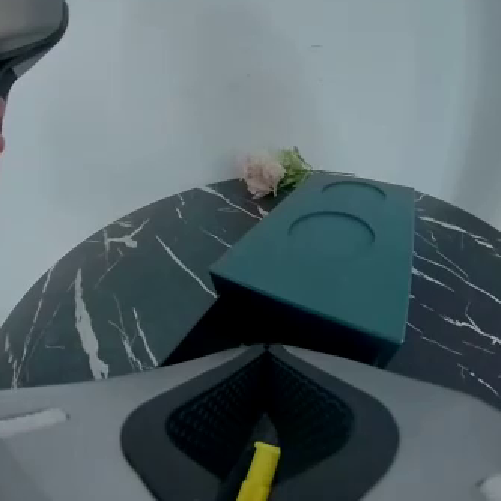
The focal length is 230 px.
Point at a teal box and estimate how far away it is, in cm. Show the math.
Position in the image: (324, 270)
Edge pixels: (231, 248), (409, 278)
Size in the image = √((409 − 231)² + (278 − 248)²) = 181 px
Real size ≈ 14.4 cm
Distance from the camera = focal length × real size ÷ size in the image = 230 × 14.4 ÷ 181 = 18.3 cm
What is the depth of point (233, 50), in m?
0.370
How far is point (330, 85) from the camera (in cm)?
44.5
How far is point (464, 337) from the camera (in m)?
0.164
